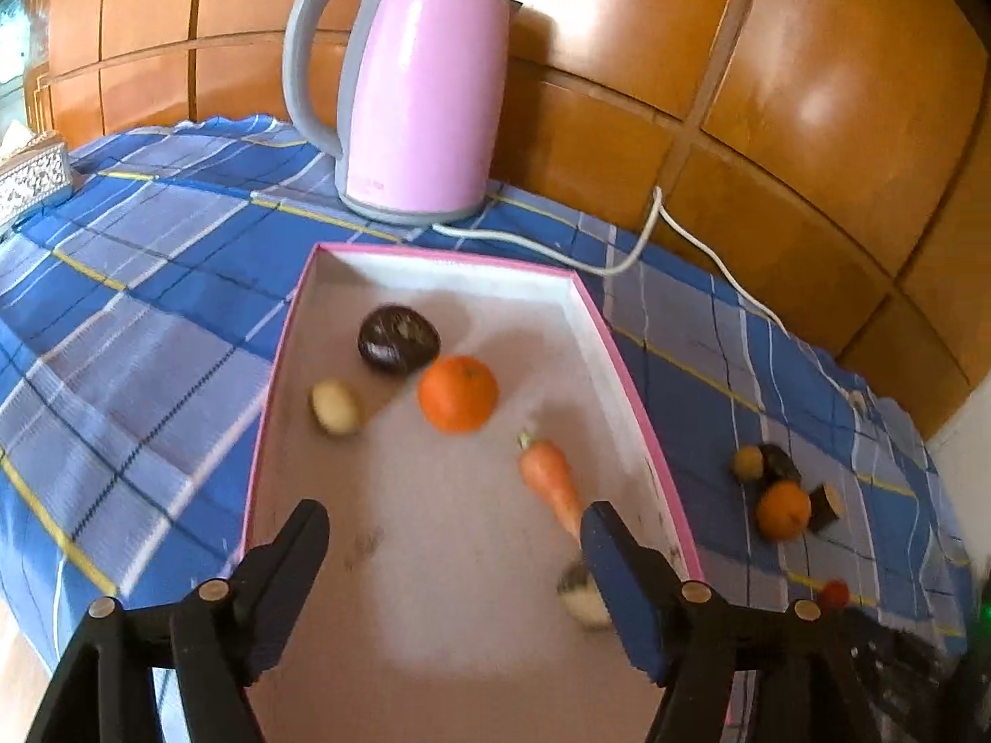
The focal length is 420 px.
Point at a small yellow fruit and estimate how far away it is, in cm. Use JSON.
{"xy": [337, 411], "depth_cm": 18.3}
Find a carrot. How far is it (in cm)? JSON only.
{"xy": [545, 469], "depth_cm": 18.7}
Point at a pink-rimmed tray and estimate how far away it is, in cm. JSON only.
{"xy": [435, 673], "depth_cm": 13.5}
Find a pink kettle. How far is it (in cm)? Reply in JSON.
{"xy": [424, 65], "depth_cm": 24.1}
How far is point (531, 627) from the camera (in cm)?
15.3
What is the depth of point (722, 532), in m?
0.209
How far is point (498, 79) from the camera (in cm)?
27.4
